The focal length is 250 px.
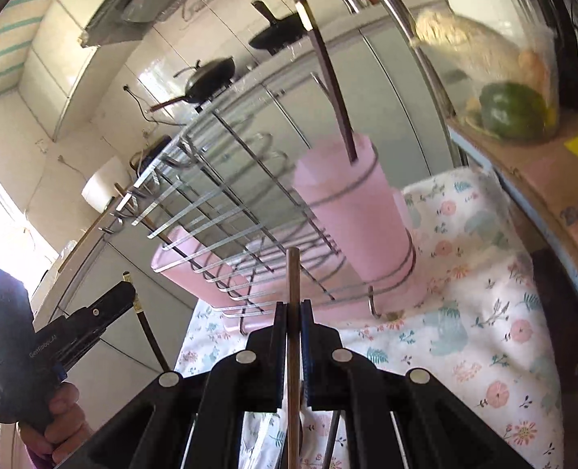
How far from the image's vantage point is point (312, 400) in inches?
2.54

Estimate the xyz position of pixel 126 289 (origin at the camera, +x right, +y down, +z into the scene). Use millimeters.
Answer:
(-130, 42, 165)

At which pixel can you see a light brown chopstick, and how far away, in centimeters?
[294,295], 12.3 centimeters

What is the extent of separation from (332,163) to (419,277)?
0.442ft

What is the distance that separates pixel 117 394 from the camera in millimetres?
602

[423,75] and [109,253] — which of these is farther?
[109,253]

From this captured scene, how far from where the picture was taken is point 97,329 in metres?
0.14

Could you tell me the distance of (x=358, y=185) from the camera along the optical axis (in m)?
0.14

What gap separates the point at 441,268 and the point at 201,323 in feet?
1.27

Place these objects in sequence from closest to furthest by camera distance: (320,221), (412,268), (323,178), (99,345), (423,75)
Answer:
(323,178)
(320,221)
(412,268)
(423,75)
(99,345)

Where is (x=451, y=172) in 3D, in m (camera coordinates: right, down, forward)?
(0.223, -0.090, 0.286)

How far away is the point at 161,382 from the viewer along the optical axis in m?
0.06

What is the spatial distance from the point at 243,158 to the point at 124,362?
3.051 ft

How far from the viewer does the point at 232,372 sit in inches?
2.78

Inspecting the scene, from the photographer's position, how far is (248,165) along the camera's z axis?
3.161ft

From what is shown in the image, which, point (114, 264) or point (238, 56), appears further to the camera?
point (238, 56)

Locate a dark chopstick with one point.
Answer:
(330,81)

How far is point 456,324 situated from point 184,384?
220 mm

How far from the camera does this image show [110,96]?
1.24m
